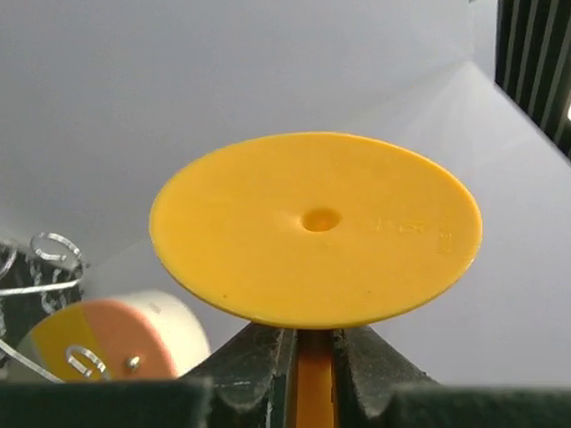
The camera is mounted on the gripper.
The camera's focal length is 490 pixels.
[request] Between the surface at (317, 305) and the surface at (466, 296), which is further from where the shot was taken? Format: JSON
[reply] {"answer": "surface at (466, 296)"}
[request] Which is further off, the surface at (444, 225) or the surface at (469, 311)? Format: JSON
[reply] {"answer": "surface at (469, 311)"}
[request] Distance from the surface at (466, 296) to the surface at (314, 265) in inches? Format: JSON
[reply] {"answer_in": 30.6}
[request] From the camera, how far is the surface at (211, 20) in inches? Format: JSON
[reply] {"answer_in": 29.8}
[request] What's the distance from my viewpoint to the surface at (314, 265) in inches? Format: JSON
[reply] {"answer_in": 3.7}
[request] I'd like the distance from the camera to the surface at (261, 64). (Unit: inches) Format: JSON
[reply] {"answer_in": 33.9}
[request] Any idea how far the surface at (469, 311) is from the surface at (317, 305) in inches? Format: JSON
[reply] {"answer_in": 30.6}
